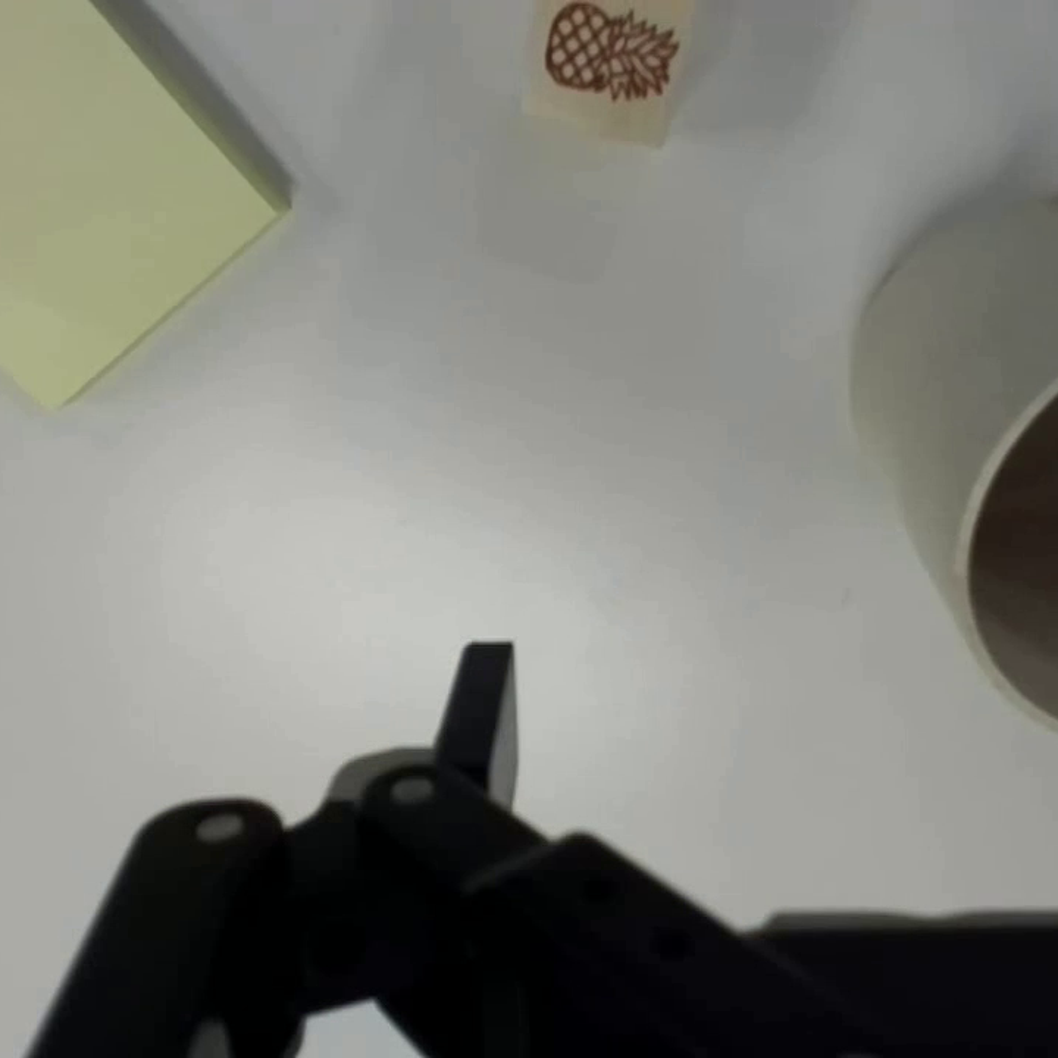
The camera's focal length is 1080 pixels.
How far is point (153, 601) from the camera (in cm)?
30.1
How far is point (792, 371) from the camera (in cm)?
26.6
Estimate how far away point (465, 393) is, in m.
0.272
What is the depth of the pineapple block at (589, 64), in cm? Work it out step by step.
True size ~ 2.9 cm
Opposite edges: (529, 58), (678, 73)
Apparent size = sqrt((678 - 529)**2 + (73 - 58)**2) = 150 px
Distance from the camera = focal length * true size / apparent size = 1080 * 2.9 / 150 = 20.9 cm
